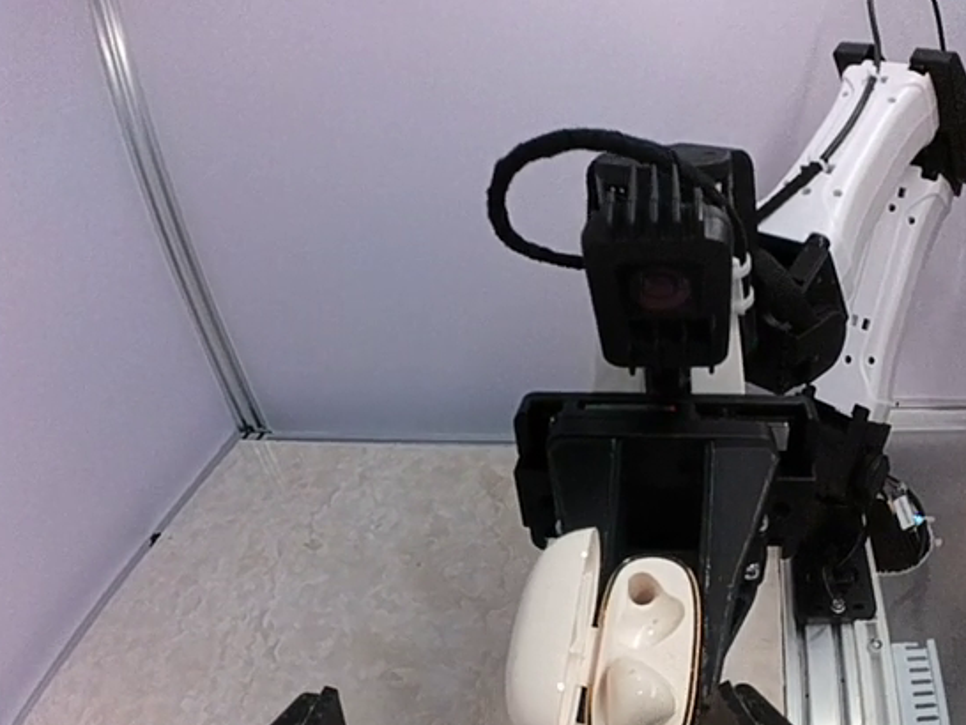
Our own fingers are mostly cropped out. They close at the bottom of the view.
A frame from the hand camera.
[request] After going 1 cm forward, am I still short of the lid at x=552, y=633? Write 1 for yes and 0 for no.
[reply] 1
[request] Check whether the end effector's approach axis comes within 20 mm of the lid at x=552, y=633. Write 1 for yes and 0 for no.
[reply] 1
